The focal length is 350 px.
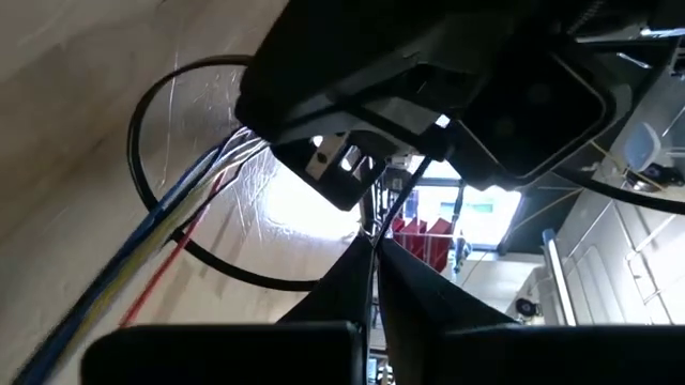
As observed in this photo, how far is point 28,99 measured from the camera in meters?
0.089

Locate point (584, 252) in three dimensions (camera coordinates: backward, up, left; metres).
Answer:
(-3.178, -0.546, -2.243)

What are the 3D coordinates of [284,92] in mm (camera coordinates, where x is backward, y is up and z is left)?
(-68, 20, 11)

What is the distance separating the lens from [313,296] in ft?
0.214

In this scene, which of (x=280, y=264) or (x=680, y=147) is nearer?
(x=280, y=264)

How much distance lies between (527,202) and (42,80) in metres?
3.845

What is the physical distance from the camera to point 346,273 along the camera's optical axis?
76 millimetres

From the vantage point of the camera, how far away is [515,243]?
3.632m

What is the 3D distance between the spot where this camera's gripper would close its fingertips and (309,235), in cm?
24.6

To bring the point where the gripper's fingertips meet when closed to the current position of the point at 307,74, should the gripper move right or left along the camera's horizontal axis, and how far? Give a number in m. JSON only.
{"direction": "left", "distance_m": 0.018}

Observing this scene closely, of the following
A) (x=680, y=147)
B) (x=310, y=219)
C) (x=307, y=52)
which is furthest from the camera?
(x=680, y=147)

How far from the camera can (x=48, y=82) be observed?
0.094 m

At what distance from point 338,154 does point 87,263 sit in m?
0.110

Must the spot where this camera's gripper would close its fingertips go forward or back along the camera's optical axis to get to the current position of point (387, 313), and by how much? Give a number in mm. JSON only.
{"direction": "back", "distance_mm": 23}

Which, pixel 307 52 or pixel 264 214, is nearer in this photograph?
pixel 307 52

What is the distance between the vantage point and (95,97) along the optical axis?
10.9 centimetres

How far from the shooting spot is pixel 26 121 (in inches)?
3.50

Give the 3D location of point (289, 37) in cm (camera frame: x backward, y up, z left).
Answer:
(-7.3, 3.3, 1.1)

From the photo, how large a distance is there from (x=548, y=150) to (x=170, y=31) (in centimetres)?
15.9

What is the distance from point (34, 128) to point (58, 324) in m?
0.055

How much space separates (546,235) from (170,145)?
4070mm

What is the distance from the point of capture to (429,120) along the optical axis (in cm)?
12.9

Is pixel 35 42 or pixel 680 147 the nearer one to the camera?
pixel 35 42

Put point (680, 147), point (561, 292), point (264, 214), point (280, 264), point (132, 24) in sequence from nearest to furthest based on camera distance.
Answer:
point (132, 24), point (264, 214), point (280, 264), point (680, 147), point (561, 292)

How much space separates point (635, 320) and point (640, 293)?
217 millimetres

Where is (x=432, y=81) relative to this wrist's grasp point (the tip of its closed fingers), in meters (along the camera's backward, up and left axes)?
(-0.015, 0.059, -0.022)

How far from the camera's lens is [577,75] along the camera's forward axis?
0.383 ft
